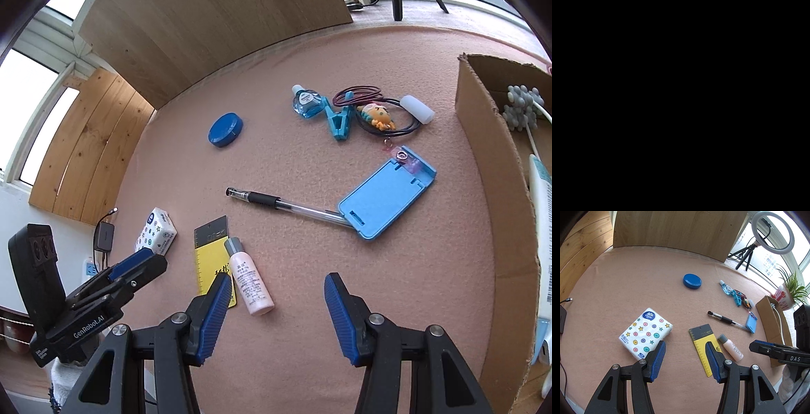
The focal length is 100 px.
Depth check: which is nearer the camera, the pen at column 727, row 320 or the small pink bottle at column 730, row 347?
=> small pink bottle
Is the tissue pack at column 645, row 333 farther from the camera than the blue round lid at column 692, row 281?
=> No.
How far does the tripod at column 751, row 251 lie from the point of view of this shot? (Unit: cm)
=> 33.0
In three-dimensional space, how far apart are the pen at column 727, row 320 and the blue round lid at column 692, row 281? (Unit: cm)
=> 13.0
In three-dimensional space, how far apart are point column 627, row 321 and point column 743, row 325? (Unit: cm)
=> 27.3
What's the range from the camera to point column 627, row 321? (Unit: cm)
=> 15.7
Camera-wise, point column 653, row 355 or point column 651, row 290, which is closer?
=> point column 653, row 355
